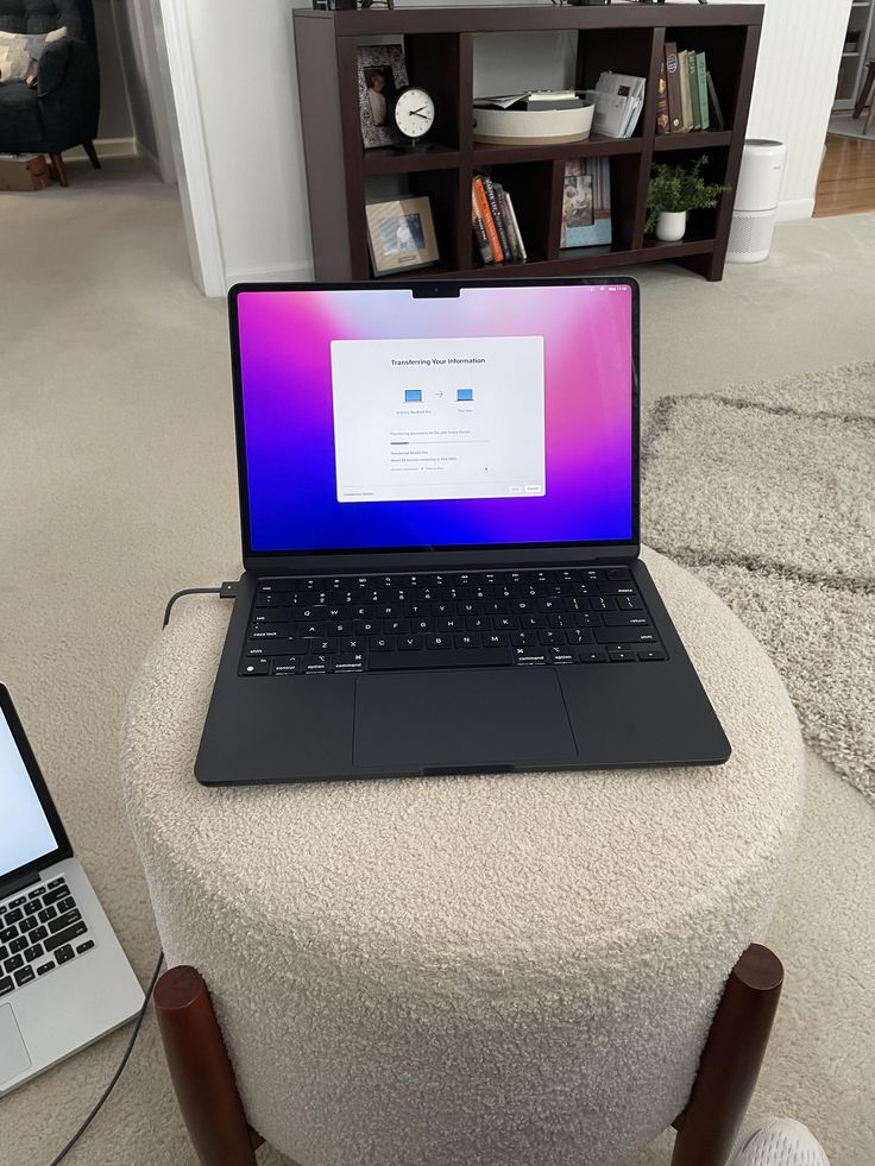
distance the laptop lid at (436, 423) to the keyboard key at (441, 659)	7.1 in.
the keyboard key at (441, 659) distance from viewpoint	35.0 in.
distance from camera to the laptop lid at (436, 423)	37.9 in.
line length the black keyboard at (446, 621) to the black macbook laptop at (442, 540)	3.3 in.
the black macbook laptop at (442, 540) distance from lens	38.6 in.
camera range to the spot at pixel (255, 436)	37.5 in.
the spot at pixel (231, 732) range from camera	32.9 in.
